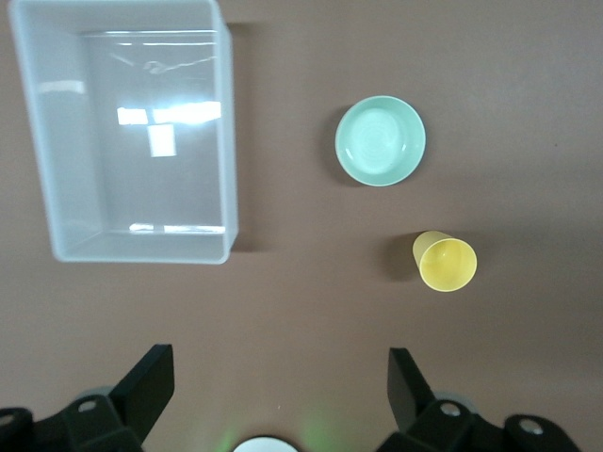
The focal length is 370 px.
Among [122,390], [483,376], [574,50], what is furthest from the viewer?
[483,376]

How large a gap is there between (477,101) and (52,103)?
0.583m

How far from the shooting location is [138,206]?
576mm

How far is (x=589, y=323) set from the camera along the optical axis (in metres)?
0.591

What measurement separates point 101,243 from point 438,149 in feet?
1.720

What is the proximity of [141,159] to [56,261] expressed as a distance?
0.775 feet

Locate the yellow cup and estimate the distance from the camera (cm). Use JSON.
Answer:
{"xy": [445, 263], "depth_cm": 54.9}

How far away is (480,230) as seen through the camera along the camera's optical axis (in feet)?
1.845

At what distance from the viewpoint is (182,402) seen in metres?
0.663

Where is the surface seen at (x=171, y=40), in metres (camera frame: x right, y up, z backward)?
(-0.188, 0.268, -0.513)

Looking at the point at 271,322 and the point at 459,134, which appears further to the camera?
the point at 271,322

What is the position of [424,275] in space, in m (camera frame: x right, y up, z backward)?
(0.168, -0.064, -0.511)

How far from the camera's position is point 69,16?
1.516 feet

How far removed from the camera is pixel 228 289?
60.4cm

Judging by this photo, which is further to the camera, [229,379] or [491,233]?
[229,379]

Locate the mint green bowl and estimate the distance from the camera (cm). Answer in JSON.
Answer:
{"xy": [379, 140], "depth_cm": 53.5}

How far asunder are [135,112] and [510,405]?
786mm

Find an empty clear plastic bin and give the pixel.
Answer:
(228, 141)

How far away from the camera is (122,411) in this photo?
113 millimetres

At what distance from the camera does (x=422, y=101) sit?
20.50 inches
